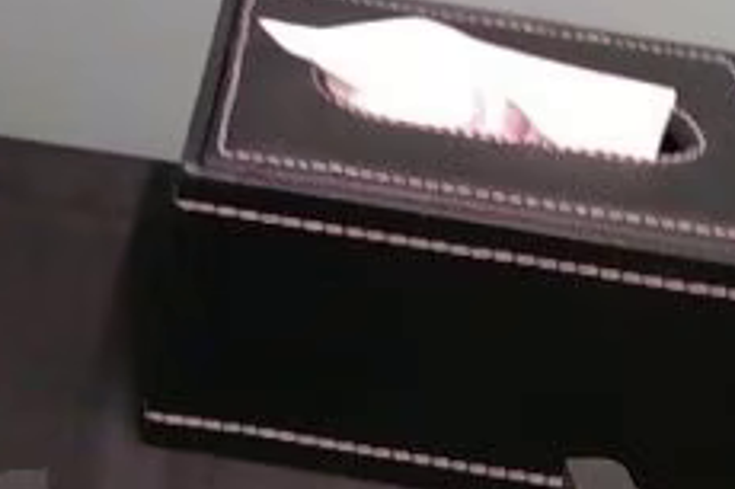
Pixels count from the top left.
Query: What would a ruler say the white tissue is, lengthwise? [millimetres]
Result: 112 mm
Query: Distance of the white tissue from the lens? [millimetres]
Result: 362 mm
